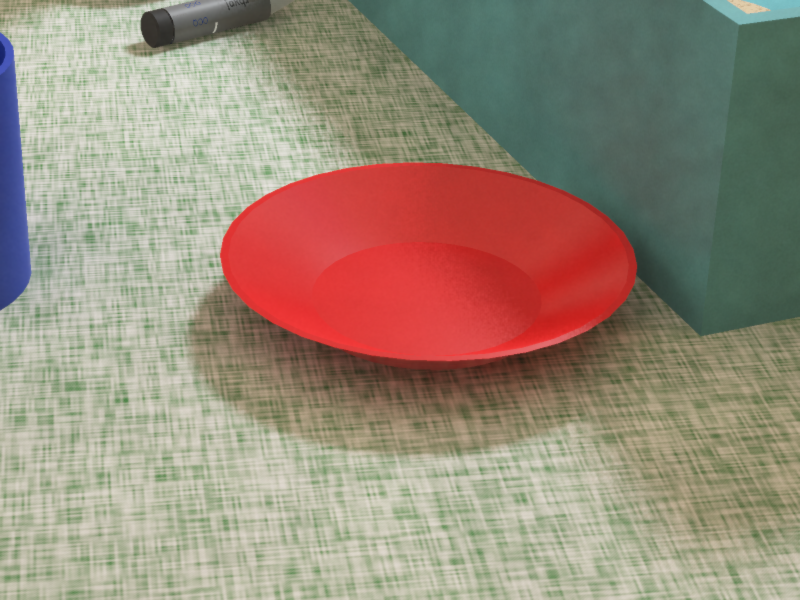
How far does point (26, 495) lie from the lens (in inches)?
23.12

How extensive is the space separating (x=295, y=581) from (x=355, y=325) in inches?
5.63

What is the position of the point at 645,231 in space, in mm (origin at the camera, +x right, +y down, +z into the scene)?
(92, -26, 710)

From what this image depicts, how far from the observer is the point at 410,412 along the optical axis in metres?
0.634

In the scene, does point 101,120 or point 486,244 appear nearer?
point 486,244

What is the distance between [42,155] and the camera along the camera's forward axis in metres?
0.800

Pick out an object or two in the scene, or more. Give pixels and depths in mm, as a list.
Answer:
- plate (428, 263): 717 mm

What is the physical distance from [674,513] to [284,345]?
0.521ft

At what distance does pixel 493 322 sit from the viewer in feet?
2.231

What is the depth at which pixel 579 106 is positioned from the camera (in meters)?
0.744

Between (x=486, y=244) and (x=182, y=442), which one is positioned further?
(x=486, y=244)

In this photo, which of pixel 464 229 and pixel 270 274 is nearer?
pixel 270 274

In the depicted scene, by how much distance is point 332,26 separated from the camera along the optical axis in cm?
93.7

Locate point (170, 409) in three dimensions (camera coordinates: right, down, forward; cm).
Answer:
(-7.7, 3.7, 63.2)

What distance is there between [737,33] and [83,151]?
30.5 centimetres

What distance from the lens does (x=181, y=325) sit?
26.78 inches

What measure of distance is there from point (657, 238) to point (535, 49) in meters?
0.114

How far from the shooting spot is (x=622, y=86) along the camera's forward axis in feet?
2.321
